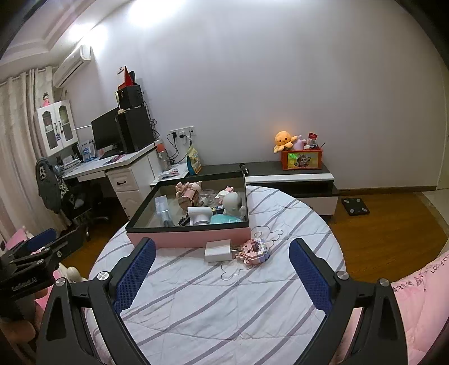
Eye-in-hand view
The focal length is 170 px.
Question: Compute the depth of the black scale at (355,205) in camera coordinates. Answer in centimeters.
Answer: Its depth is about 129 centimeters.

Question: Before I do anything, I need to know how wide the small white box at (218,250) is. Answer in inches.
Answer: It measures about 2 inches.

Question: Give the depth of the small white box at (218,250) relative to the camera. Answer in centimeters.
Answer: Its depth is about 31 centimeters.

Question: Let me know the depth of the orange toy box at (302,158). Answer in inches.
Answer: 47 inches, roughly.

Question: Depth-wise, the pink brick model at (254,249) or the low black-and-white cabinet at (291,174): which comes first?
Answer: The pink brick model is the nearer one.

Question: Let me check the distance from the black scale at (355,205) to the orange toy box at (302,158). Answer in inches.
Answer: Looks like 30 inches.

